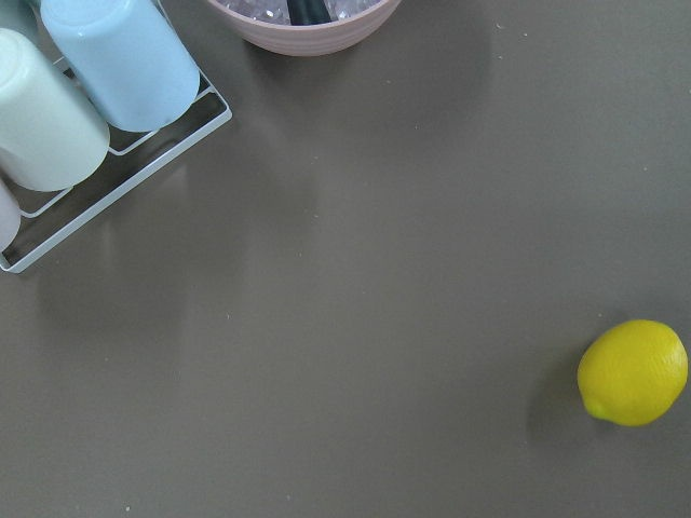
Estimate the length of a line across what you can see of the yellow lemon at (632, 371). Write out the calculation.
Real span ~ 7.8 cm
Endpoints: (632, 321), (632, 425)
Span in pixels = 425 - 321 = 104 px
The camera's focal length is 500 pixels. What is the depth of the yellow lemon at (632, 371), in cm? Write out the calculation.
Distance from the camera = focal length * real span / span in pixels = 500 * 7.8 / 104 = 37.5 cm
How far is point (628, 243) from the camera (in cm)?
42.5
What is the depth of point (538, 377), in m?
0.407
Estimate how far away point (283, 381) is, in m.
0.403
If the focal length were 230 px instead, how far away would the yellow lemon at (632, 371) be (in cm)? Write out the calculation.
Distance from the camera = focal length * real span / span in pixels = 230 * 7.8 / 104 = 17.2 cm
